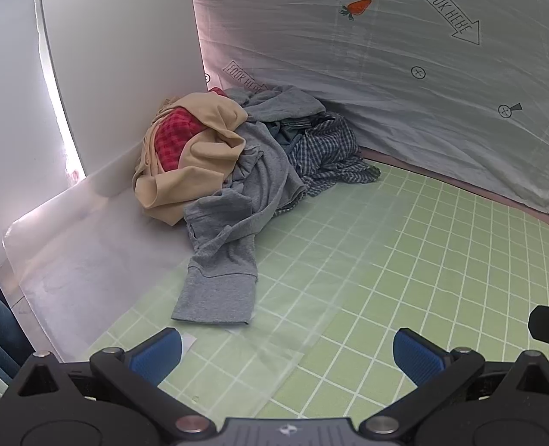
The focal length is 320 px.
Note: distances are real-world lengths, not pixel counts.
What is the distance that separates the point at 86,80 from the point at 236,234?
449 mm

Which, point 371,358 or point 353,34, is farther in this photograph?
point 353,34

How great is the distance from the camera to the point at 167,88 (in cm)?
69.8

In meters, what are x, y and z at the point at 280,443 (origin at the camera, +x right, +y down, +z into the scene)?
(0.001, 0.042, 0.051)

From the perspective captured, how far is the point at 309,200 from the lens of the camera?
578 mm

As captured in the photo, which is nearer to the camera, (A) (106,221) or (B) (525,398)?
(B) (525,398)

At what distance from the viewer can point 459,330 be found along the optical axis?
1.095 ft

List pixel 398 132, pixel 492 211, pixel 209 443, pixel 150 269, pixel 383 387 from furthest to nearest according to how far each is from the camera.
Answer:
1. pixel 398 132
2. pixel 492 211
3. pixel 150 269
4. pixel 383 387
5. pixel 209 443

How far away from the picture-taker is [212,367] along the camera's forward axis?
32.1 cm

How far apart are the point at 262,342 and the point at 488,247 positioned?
40.2 cm

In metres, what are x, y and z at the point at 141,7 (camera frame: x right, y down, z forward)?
(-0.300, -0.492, 0.561)

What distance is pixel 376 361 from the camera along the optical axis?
314 mm

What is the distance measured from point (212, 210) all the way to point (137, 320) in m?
0.19

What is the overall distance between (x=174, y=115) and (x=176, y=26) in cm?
32.7

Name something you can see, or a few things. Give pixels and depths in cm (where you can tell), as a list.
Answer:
- pale printed cloth [417, 70]: 55.8 cm
- beige garment [197, 169]: 50.3 cm
- white board [115, 49]: 54.7 cm
- clear plastic sheet [85, 268]
- green grid mat [417, 264]: 43.2 cm
- blue checked shirt [326, 153]: 63.7 cm

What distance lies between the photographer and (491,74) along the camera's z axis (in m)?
0.46

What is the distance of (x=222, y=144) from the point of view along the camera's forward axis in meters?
0.53

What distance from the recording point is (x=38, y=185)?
1.738 feet
